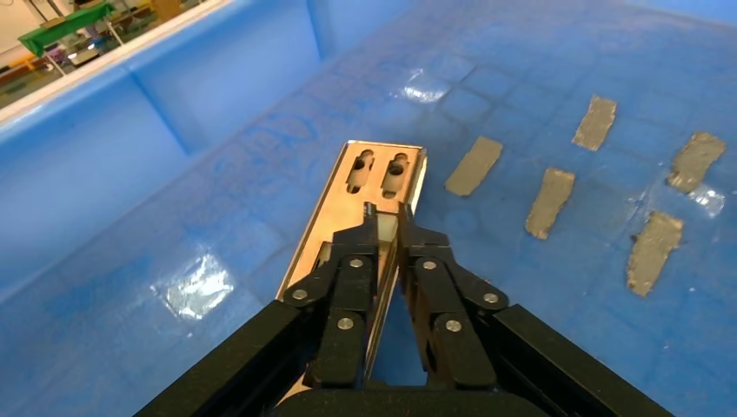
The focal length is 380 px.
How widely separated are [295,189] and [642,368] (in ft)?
0.619

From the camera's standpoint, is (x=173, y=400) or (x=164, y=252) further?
(x=164, y=252)

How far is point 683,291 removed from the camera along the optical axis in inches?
6.28

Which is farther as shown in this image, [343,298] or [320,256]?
[320,256]

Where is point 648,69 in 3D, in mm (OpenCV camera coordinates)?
(183, -94, 245)

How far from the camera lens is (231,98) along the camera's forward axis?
10.13 inches

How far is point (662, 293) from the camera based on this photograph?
161 millimetres

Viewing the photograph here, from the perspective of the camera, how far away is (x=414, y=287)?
12.1 cm

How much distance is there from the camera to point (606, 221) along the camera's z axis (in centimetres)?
18.5

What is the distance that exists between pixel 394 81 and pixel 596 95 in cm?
13.4

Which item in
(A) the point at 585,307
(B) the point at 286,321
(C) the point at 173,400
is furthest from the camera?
(A) the point at 585,307

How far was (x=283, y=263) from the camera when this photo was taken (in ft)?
0.658

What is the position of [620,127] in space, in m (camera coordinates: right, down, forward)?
(0.147, -0.050, 0.219)

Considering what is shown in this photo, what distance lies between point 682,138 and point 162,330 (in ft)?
0.966

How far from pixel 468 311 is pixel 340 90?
217 millimetres

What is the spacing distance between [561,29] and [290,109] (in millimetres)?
214

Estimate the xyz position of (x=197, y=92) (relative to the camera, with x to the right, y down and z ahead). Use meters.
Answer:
(-0.109, -0.077, 0.239)

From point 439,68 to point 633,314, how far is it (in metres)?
0.202

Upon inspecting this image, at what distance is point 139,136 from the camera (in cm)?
22.5

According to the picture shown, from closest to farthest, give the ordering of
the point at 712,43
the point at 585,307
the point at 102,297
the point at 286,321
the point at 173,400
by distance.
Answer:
the point at 173,400, the point at 286,321, the point at 585,307, the point at 102,297, the point at 712,43

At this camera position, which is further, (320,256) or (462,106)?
(462,106)

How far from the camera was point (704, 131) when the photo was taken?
8.16 inches

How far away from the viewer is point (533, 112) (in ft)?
0.782
